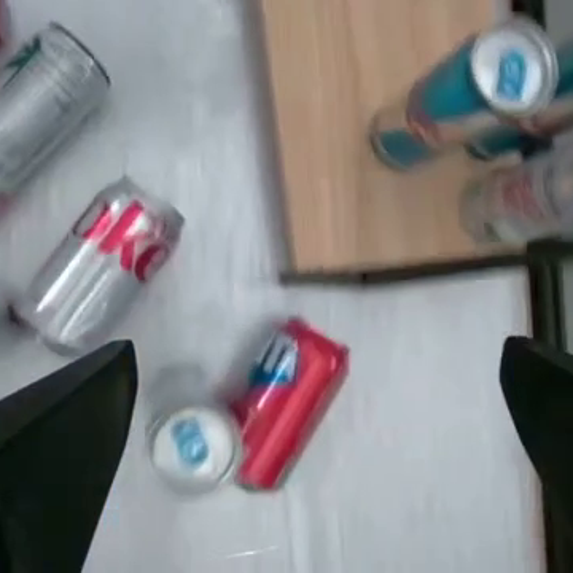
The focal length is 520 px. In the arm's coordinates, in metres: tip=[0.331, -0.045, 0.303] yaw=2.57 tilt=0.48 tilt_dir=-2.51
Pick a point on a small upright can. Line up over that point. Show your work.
Small upright can: pixel (190, 446)
Spot straight below the gripper: (211, 340)
Gap right in the picture ≈ -0.021 m
Gap up in the picture ≈ -0.055 m
Picture right, in the arm's axes = (cos(yaw), sin(yaw)) = (cos(2.57), sin(2.57)) = (-0.841, 0.541)
Picture up, in the arm's axes = (-sin(yaw), cos(yaw)) = (-0.541, -0.841)
Move = gap right × picture right + gap up × picture up = -0.021 × (-0.841, 0.541) + (-0.055) × (-0.541, -0.841) = (0.047, 0.035) m
New position = tip + move = (0.331, -0.045) + (0.047, 0.035) = (0.378, -0.010) m
Length of the move = √(0.047² + 0.035²) = 0.059 m
Lined up already (within 0.02 m)? 0.059 ≥ 0.02, so no
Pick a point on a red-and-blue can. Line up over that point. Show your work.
Red-and-blue can: pixel (288, 398)
Spot straight below the gripper: (211, 340)
Gap right in the picture ≈ 0.051 m
Gap up in the picture ≈ -0.040 m
Picture right, in the arm's axes = (cos(yaw), sin(yaw)) = (cos(2.57), sin(2.57)) = (-0.841, 0.541)
Picture up, in the arm's axes = (-sin(yaw), cos(yaw)) = (-0.541, -0.841)
Move = gap right × picture right + gap up × picture up = 0.051 × (-0.841, 0.541) + (-0.040) × (-0.541, -0.841) = (-0.021, 0.061) m
New position = tip + move = (0.331, -0.045) + (-0.021, 0.061) = (0.310, 0.016) m
Length of the move = √((-0.021)² + 0.061²) = 0.065 m
Lined up already (within 0.02 m)? 0.065 ≥ 0.02, so no
